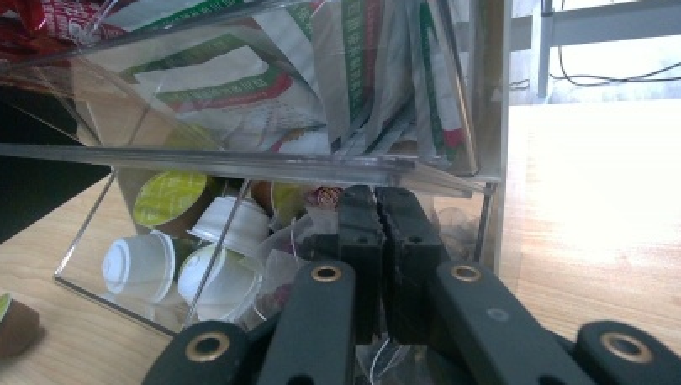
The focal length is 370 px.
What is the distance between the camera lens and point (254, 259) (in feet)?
0.707

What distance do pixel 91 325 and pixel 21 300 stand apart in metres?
0.124

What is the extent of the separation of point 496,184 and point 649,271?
0.555ft

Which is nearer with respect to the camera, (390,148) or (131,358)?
(390,148)

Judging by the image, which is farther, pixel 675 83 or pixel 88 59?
pixel 675 83

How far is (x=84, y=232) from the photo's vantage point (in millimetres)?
251

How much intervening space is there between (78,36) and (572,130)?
0.405 m

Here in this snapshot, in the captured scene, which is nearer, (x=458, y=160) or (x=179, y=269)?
(x=458, y=160)

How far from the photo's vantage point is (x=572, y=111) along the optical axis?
1.294 ft

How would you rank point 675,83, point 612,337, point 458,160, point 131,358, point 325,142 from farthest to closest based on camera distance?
1. point 675,83
2. point 131,358
3. point 325,142
4. point 458,160
5. point 612,337

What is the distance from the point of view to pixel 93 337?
11.79 inches

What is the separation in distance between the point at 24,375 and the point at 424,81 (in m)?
0.366

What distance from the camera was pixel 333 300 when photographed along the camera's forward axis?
2.52 inches

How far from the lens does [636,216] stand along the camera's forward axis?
260 mm

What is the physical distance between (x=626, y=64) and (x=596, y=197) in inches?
74.04

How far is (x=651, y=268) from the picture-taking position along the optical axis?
225 mm

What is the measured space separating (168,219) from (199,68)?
0.431 feet

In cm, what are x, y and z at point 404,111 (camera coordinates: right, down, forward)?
(2.4, -3.0, 13.6)

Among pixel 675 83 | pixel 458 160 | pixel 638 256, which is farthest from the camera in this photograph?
pixel 675 83

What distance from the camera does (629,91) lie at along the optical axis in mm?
1664

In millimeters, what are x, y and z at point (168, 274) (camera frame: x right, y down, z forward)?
(-119, 57, 253)

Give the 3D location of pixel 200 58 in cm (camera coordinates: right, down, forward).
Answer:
(-4.4, -4.3, 11.5)

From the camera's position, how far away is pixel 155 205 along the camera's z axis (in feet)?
0.768
